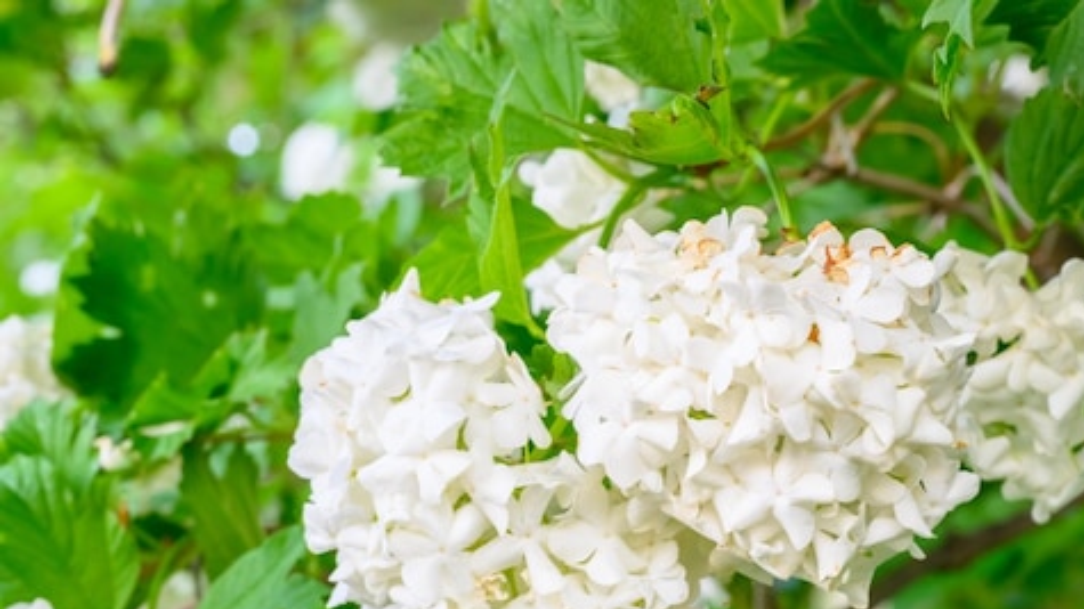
Does the white flower ball at column 770, row 391 fit in 5.3 cm of space side to side?
=> No
What's the grasp width for the green stem at column 977, row 165 (centimeters)? Digits only.
=> 0.3
